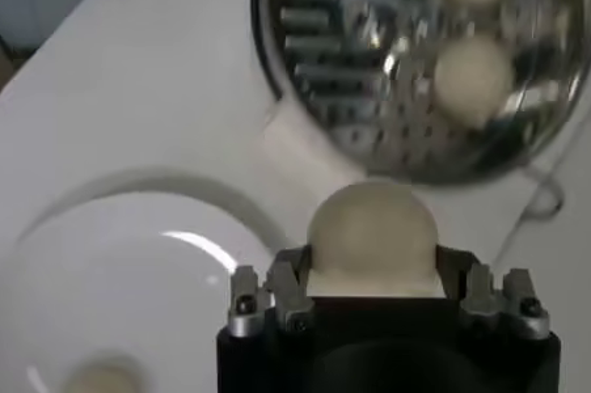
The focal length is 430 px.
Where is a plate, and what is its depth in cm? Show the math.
Position in the image: (110, 292)
Edges: (122, 194), (122, 368)
Size in pixels = 368 - 194 = 174 px
Actual size ~ 19.7 cm
Depth = focal length * actual size / size in pixels = 430 * 19.7 / 174 = 48.7 cm
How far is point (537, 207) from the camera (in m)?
0.629
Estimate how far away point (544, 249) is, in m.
0.585
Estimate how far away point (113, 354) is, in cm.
47.0
